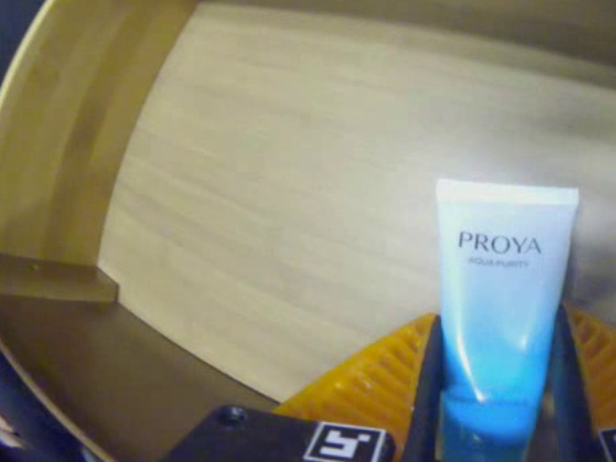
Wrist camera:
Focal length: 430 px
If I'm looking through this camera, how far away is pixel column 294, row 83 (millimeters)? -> ~217 millimeters
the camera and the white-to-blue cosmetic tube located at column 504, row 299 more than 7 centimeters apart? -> yes
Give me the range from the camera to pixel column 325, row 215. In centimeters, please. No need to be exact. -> ~20 centimeters
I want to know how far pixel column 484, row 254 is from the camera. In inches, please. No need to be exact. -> ~5 inches
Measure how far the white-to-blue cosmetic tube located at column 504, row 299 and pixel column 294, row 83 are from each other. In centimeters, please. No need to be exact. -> ~16 centimeters
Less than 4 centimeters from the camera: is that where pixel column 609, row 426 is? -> no
